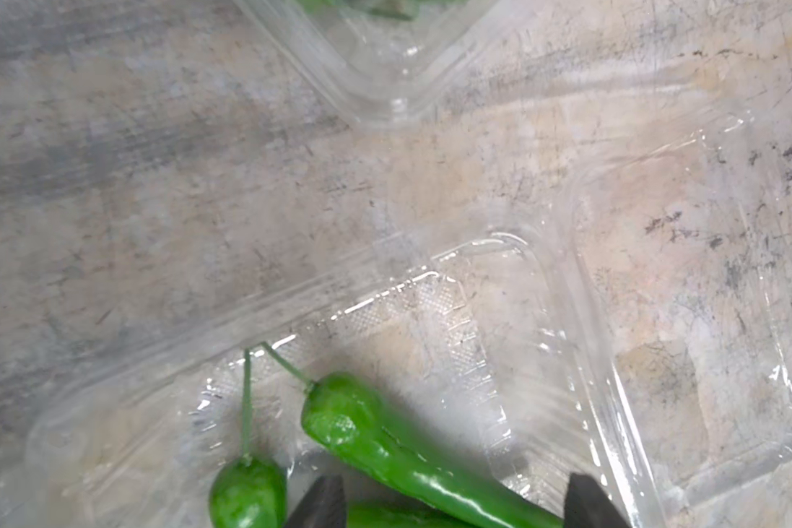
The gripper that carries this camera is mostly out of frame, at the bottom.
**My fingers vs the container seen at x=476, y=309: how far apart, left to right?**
Right 0.7 cm

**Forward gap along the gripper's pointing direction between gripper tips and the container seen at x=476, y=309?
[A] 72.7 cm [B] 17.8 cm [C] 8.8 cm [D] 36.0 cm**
[C]

